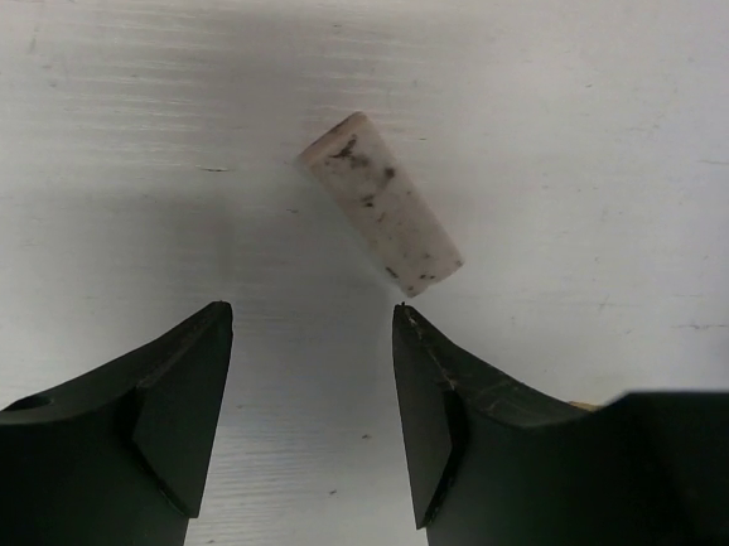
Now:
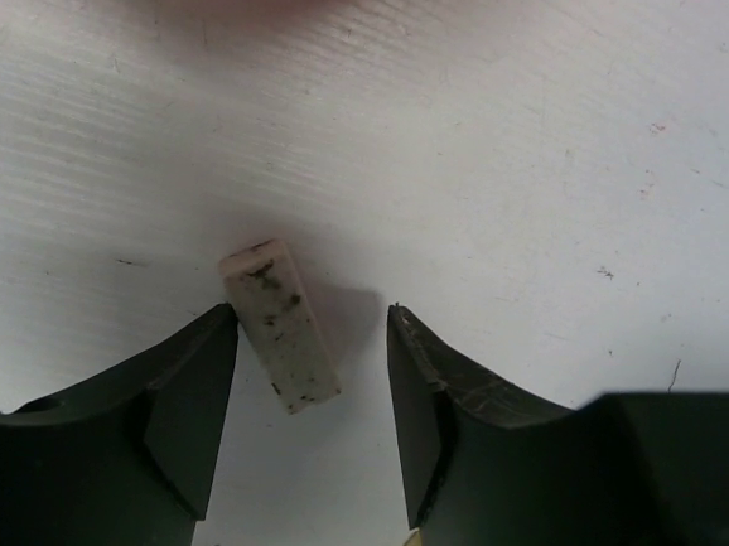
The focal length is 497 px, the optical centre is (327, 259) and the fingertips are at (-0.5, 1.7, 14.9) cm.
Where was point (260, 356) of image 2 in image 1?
[367, 240]
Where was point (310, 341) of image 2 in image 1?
[417, 215]
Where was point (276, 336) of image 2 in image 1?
[378, 216]
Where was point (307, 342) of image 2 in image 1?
[413, 217]
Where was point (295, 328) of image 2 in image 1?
[397, 204]
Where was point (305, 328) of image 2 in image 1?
[408, 202]
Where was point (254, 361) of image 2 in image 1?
[363, 248]
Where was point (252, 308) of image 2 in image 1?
[346, 192]
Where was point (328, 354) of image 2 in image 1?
[440, 226]
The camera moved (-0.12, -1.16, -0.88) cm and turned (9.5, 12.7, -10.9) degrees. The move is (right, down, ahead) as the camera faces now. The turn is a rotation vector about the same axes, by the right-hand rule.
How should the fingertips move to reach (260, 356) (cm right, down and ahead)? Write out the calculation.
Match in image 1: (367, 240)
Lens distortion: small
Without the rotation = (367, 240) rotated by (-9.5, -12.7, 10.9) degrees = (252, 320)
Parallax in y = 320 - 356 = -36 px
Pixels from centre = 320 - 259 = 61 px
Depth = (focal length · move down - pixels from centre · move ahead) / parallax = (497 · (-1.16) - 61 · (-0.88)) / (-36) = (-576.52 - (-53.68)) / (-36) = -522.84 / (-36) = 14.5 cm
Right of the camera = (x - centre x) · depth / focal length = (260 - 327) · 14.5 / 497 = -2.0 cm
Down from the camera = (y - centre y) · depth / focal length = (356 - 259) · 14.5 / 497 = 2.8 cm
From the fingertips = (right, down, depth) - fingertips = (-2.0, 2.8, 14.5) - (-0.5, 1.7, 14.9) = (-1.5, 1.1, -0.4) cm
If I closed now, would that point be between the fingertips? yes
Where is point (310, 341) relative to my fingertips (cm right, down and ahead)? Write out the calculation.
Match in image 1: (417, 215)
Lens distortion: small
Without the rotation = (417, 215) rotated by (-9.5, -12.7, 10.9) degrees = (305, 305)
Parallax in y = 305 - 341 = -36 px
Pixels from centre = 305 - 259 = 46 px
Depth = (focal length · move down - pixels from centre · move ahead) / parallax = (497 · (-1.16) - 46 · (-0.88)) / (-36) = (-576.52 - (-40.48)) / (-36) = -536.04 / (-36) = 14.9 cm
Right of the camera = (x - centre x) · depth / focal length = (310 - 327) · 14.9 / 497 = -0.5 cm
Down from the camera = (y - centre y) · depth / focal length = (341 - 259) · 14.9 / 497 = 2.5 cm
From the fingertips = (right, down, depth) - fingertips = (-0.5, 2.5, 14.9) - (-0.5, 1.7, 14.9) = (0.0, 0.8, 0.0) cm
If I closed now, would that point be between the fingertips? yes
